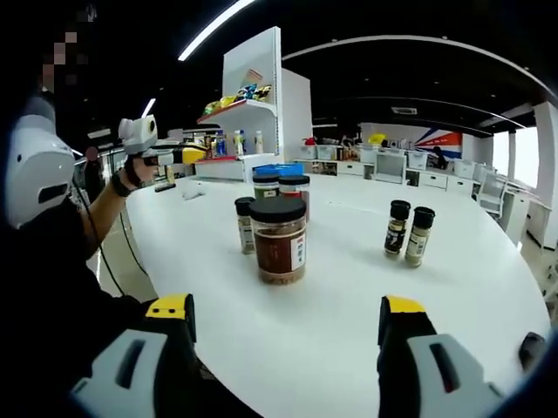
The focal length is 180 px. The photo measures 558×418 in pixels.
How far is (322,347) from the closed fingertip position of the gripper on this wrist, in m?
0.110

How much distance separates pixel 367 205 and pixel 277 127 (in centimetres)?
95.1

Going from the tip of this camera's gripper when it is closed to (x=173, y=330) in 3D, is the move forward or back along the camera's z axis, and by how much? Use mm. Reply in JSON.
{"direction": "back", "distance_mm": 69}

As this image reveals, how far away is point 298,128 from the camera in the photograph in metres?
3.231

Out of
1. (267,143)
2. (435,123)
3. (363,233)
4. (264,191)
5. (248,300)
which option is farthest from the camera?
(435,123)

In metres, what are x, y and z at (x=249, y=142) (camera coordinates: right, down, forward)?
(-0.312, -0.547, 1.405)

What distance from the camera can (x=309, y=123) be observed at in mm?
3504

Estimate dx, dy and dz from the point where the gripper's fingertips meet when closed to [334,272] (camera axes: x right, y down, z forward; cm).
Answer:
(6.8, 5.2, 16.8)

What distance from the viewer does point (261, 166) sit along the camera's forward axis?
3.973 ft

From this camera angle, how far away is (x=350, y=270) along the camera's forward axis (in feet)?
0.970

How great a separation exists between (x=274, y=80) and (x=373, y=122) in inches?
235.90

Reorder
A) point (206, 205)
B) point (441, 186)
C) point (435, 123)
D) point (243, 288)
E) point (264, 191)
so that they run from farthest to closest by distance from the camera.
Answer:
1. point (435, 123)
2. point (441, 186)
3. point (206, 205)
4. point (264, 191)
5. point (243, 288)

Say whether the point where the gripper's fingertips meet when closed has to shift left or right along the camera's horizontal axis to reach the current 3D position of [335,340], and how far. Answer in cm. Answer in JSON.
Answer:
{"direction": "right", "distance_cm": 4.4}

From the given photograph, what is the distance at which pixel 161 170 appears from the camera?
209.77 inches

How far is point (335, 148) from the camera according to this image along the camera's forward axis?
2.579 metres

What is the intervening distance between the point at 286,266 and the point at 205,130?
6793 millimetres

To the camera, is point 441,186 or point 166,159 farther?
point 441,186

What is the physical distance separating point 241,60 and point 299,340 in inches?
75.82

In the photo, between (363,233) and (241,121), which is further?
(241,121)

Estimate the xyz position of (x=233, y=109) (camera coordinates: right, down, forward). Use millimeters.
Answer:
(-380, -695, 1098)

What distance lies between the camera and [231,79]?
4.550ft

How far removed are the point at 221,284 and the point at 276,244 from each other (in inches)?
4.87

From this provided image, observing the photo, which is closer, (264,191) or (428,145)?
(264,191)

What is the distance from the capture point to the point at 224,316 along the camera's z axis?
0.207 meters

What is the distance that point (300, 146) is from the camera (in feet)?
9.709

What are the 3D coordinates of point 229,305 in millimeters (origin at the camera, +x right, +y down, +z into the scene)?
(-84, 137, 229)

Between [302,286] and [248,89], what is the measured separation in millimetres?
1279
